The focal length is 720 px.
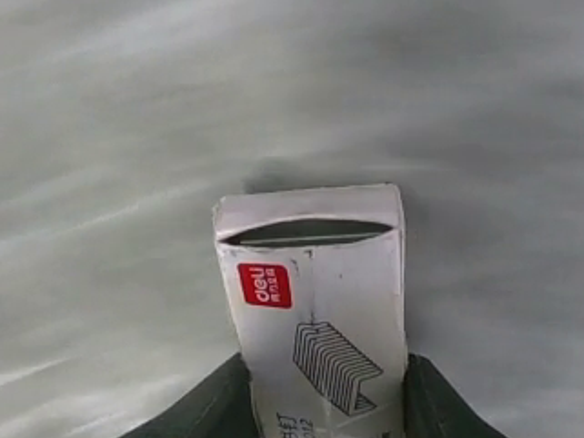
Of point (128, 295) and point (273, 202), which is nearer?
point (273, 202)

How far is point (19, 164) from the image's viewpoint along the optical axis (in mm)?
137

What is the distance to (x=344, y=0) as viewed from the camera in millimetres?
116

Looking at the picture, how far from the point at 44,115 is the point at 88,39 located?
17mm

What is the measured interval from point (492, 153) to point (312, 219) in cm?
3.6

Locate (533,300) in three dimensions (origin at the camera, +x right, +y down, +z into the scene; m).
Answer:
(0.049, 0.017, 0.141)

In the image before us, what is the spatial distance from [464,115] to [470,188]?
0.046 ft

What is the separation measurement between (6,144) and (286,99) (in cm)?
5.2

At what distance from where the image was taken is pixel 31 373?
165mm

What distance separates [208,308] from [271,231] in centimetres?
4.0

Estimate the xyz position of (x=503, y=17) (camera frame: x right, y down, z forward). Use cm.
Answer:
(3.4, -3.2, 11.4)

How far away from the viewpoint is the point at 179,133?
0.429 ft

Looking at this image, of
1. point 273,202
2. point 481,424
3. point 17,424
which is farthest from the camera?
point 17,424

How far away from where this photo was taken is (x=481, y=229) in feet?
0.439

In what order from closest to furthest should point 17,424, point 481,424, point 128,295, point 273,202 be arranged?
point 481,424
point 273,202
point 128,295
point 17,424

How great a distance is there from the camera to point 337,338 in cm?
11.9

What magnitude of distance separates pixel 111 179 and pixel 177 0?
36mm

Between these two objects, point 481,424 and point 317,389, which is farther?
point 317,389

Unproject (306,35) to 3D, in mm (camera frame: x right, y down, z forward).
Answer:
(3, -30, 119)

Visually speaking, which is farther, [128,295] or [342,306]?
[128,295]

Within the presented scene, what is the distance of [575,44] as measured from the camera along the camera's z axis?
0.115 m

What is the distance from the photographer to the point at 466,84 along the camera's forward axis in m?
0.120

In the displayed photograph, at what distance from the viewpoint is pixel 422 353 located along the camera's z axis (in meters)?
0.150
